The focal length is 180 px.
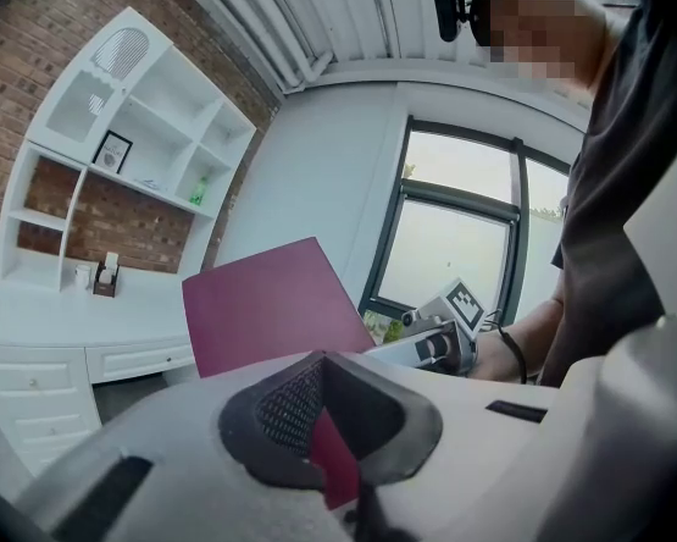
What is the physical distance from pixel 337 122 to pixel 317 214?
76.2 cm

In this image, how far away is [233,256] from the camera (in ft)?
4.073

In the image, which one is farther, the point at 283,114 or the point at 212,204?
the point at 283,114

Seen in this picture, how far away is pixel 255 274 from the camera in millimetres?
202

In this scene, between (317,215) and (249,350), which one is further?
(317,215)

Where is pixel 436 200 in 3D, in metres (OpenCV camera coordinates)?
(0.692, -0.482, 1.178)

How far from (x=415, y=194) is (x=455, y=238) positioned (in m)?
0.408

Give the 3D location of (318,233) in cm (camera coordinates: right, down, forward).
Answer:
(-11.5, -22.3, 108.1)

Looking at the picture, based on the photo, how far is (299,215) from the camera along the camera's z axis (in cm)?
112.8

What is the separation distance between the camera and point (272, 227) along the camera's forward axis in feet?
3.846

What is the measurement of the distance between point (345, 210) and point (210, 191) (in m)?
0.856

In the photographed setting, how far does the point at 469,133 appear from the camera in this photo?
1.156m

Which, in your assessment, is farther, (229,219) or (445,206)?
(229,219)

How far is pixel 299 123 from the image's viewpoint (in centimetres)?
123.1

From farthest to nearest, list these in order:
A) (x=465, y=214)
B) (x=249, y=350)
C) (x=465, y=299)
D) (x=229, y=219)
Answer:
(x=229, y=219) > (x=465, y=214) > (x=465, y=299) > (x=249, y=350)

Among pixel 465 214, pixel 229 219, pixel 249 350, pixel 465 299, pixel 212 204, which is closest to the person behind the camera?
pixel 249 350

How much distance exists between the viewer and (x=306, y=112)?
4.037ft

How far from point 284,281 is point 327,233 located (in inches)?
35.16

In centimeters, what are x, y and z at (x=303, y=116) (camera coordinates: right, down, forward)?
(-27.4, -128.9, 123.4)

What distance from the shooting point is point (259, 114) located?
1.168m

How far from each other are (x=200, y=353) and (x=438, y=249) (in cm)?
131.2

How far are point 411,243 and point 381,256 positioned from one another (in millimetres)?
232

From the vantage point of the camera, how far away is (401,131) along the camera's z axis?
1020 millimetres
